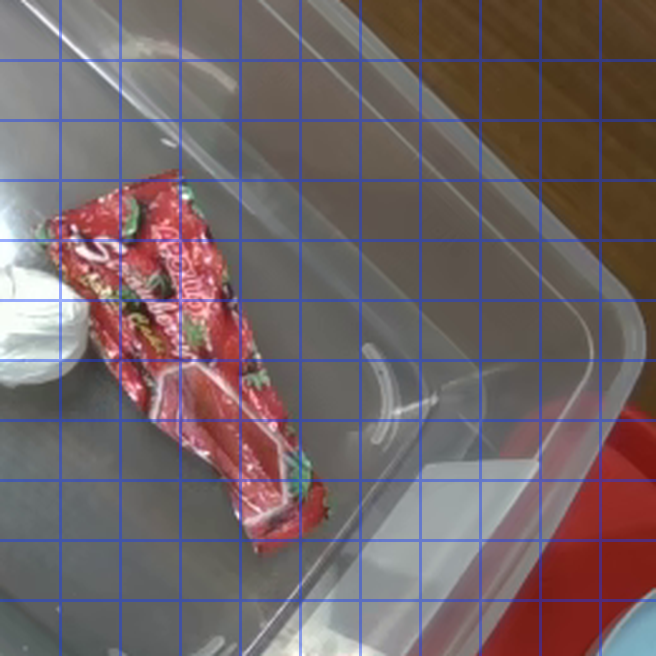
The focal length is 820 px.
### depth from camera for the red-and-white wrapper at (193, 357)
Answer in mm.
283

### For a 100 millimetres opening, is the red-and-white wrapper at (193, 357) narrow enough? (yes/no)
Yes.

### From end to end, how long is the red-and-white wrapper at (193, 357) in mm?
135

